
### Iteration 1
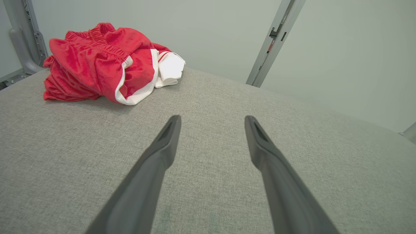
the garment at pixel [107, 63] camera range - 0.214 m
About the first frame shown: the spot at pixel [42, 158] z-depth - 0.162 m

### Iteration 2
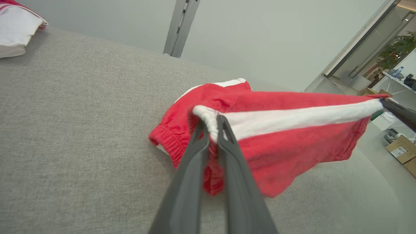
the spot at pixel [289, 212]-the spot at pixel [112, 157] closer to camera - the spot at pixel [112, 157]

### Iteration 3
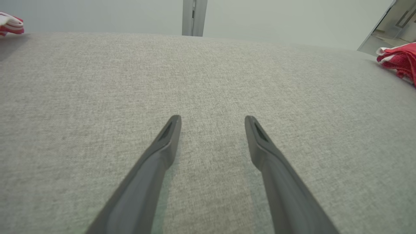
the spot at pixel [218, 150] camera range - 0.107 m
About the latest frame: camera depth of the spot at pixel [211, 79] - 0.166 m
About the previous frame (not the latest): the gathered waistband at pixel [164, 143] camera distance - 0.165 m
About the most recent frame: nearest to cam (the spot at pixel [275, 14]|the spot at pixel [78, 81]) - the spot at pixel [78, 81]
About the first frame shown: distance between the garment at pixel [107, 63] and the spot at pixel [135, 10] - 0.530 m
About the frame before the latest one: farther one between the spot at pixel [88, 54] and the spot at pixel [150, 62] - the spot at pixel [150, 62]
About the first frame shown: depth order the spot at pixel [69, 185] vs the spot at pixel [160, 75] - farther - the spot at pixel [160, 75]
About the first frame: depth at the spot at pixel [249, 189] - 0.195 m
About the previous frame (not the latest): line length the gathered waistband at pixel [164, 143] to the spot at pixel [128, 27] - 0.563 m
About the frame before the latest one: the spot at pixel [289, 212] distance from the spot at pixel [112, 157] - 0.224 m
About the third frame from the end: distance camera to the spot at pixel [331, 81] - 0.716 m
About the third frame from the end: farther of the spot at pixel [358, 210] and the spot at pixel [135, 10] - the spot at pixel [135, 10]
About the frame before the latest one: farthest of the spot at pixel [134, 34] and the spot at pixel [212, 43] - the spot at pixel [212, 43]
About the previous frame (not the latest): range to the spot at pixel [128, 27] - 0.554 m
